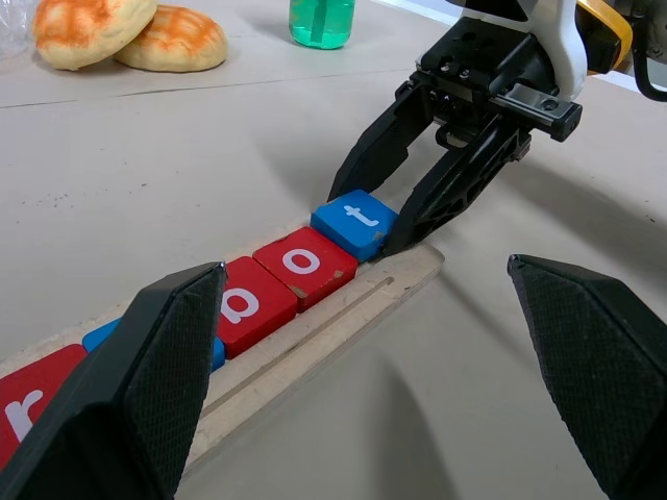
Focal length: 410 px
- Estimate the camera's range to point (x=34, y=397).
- 10.6cm
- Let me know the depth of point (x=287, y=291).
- 15.1cm
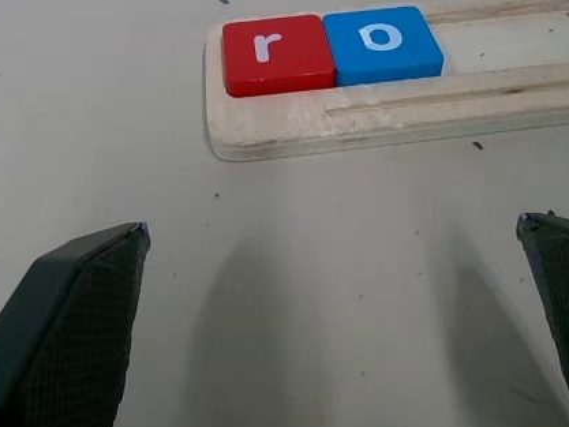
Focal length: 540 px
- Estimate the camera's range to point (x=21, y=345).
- 6.2cm
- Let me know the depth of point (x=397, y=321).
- 11.5cm
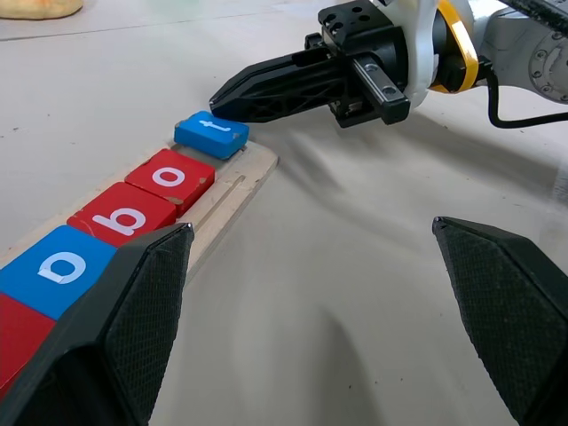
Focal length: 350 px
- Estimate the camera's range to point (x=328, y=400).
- 11.3cm
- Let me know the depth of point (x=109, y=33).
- 29.1cm
